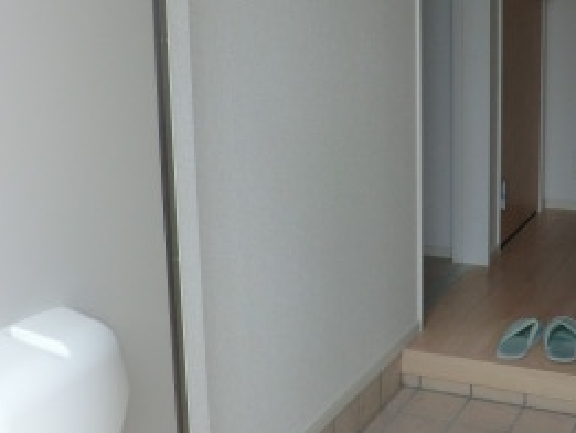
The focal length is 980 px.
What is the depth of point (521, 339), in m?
2.799
